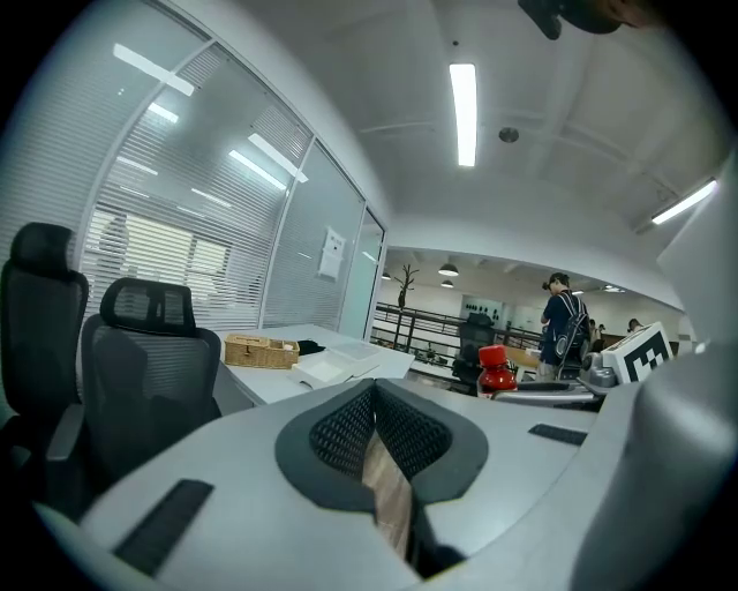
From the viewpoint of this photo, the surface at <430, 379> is 8.3 feet away.
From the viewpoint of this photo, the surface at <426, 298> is 14.8 feet away.
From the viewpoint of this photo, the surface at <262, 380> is 1.7 feet away.
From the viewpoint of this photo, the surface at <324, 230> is 5.0 feet away.
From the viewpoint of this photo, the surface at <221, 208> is 2.4 feet away.
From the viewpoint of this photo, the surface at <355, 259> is 7.1 feet away.
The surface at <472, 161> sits 4.9 feet from the camera.
